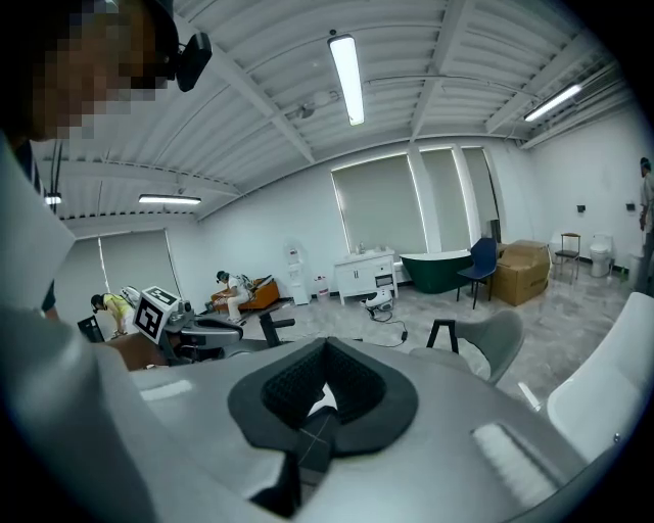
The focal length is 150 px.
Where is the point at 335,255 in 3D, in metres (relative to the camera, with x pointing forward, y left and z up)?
(3.210, -0.190, 0.098)

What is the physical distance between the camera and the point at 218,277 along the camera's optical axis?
2826mm

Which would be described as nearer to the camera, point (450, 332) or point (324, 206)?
point (450, 332)

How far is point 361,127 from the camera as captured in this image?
6.875 ft

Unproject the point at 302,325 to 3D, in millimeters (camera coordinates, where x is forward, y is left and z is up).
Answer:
(2356, 379, -1043)

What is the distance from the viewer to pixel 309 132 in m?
2.03

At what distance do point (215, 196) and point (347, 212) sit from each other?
3.29 metres

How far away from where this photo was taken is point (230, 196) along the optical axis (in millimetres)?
3284

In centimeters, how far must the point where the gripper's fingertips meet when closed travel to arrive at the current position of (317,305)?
302.2

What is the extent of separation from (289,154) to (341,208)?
147.8cm

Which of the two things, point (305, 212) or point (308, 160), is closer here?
point (308, 160)

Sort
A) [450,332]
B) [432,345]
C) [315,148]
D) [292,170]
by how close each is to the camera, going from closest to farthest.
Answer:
1. [450,332]
2. [432,345]
3. [315,148]
4. [292,170]

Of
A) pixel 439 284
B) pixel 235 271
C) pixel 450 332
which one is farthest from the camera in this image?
pixel 235 271

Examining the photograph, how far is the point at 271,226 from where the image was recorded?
11.166 ft

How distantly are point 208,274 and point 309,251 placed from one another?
3426 mm

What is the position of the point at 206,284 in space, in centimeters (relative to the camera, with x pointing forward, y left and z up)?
(397.2, 363.0, -72.7)

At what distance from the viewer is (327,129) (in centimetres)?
204.4

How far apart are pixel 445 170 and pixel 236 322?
532.8 cm

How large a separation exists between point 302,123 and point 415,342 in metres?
3.17

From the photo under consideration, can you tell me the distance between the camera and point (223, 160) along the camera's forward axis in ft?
6.78

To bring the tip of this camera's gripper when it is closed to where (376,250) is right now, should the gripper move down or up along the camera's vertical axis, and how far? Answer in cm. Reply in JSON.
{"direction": "up", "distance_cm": 24.2}

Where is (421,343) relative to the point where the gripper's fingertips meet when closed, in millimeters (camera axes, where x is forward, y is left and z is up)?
(1237, -995, -814)

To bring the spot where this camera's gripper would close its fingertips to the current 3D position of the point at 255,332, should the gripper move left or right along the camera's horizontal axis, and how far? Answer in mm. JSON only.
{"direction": "left", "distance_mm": 1190}

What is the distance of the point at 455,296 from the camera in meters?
1.95

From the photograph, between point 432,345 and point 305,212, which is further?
point 305,212

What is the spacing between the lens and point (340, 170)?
9.557ft

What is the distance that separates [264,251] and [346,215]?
6.910 ft
